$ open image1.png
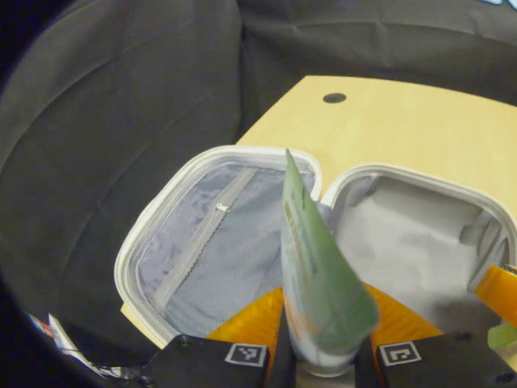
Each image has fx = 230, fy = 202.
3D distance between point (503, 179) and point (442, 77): 560 millimeters
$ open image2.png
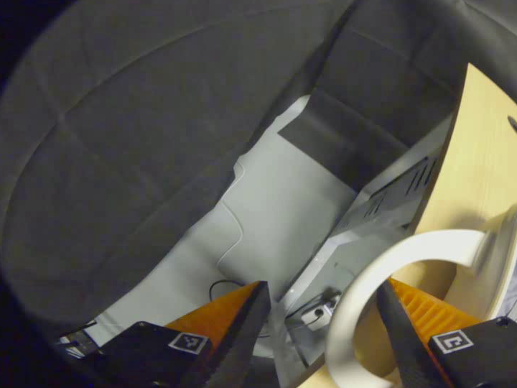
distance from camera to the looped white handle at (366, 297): 109 millimeters
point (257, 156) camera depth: 1101 millimeters
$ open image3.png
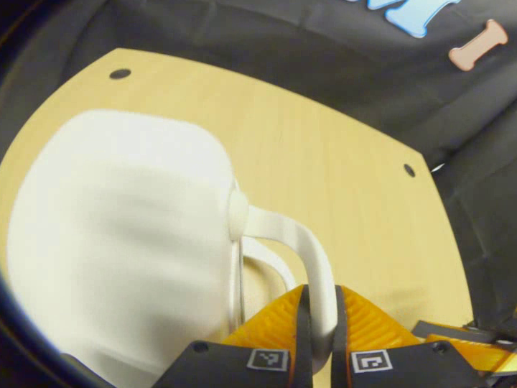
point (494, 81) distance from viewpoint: 445 millimeters
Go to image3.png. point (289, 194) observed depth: 457 millimeters
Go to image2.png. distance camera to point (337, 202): 1037 millimeters
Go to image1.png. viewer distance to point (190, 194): 375 millimeters
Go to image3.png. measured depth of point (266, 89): 615 millimeters
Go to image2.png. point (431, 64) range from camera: 527 millimeters
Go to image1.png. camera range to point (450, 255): 199 millimeters
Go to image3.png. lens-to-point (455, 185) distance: 741 millimeters
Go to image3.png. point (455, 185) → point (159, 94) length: 1178 millimeters
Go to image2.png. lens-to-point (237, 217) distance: 990 millimeters
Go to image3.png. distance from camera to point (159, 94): 479 millimeters
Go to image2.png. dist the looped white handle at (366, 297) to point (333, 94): 1105 millimeters
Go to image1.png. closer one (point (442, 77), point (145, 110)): Point (442, 77)
